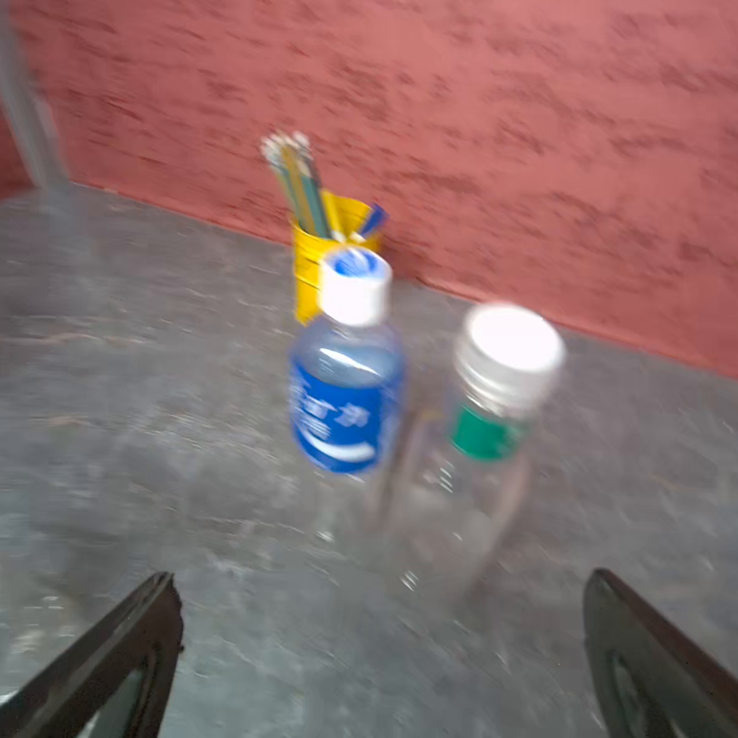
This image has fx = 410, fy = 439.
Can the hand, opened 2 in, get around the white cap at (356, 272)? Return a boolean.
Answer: true
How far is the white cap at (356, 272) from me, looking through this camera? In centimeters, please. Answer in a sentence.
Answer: Relative to the camera, the white cap at (356, 272) sits at a depth of 18.4 cm.
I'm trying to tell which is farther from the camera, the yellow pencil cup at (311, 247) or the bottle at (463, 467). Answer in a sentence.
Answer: Measured from the camera, the farther of the yellow pencil cup at (311, 247) and the bottle at (463, 467) is the yellow pencil cup.
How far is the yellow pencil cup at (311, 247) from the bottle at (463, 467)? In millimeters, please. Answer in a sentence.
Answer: The Euclidean distance from the yellow pencil cup at (311, 247) to the bottle at (463, 467) measures 273 mm.
